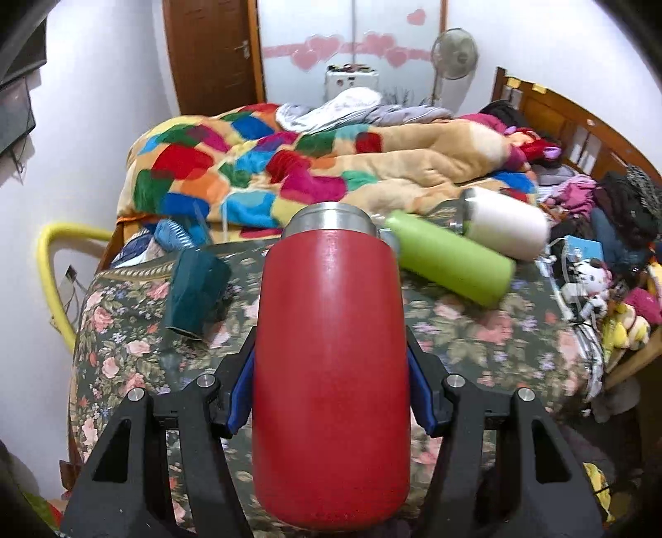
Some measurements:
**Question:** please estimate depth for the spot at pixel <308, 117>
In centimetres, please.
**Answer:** 83.6 cm.

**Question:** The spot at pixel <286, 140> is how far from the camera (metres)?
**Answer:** 0.713 m.

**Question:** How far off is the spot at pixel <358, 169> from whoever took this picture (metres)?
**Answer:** 0.631 m.

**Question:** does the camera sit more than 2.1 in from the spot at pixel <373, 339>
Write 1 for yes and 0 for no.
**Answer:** 1

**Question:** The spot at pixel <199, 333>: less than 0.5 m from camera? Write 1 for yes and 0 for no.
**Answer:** 1

